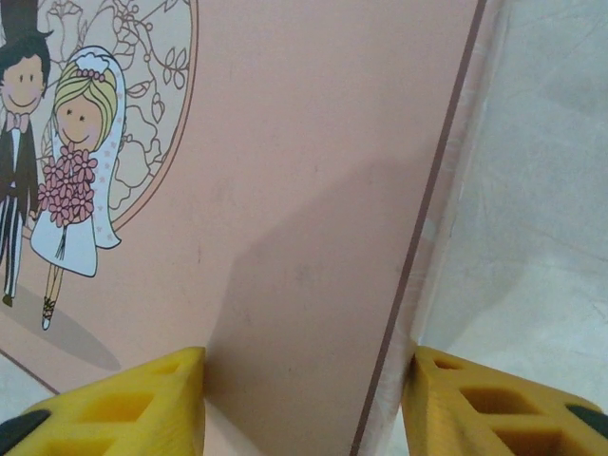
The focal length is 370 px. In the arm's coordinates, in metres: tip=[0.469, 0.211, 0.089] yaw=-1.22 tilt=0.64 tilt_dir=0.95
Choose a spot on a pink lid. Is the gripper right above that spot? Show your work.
Pink lid: pixel (286, 190)
Where the gripper would land: (305, 370)
Error right in the image ≈ 0.003 m
Error up in the image ≈ 0.043 m
Image right, in the arm's axes = (cos(yaw), sin(yaw)) = (cos(-1.22), sin(-1.22)) = (0.344, -0.939)
Image up, in the arm's axes = (-sin(yaw), cos(yaw)) = (0.939, 0.344)
Move = error right × image right + error up × image up = 0.003 × (0.344, -0.939) + 0.043 × (0.939, 0.344) = (0.041, 0.012) m
Goal = tip + move = (0.469, 0.211) + (0.041, 0.012) = (0.510, 0.223) m
Length of the move = √(0.041² + 0.012²) = 0.043 m
Lined up (within 0.02 m)? 0.043 ≥ 0.02, so no
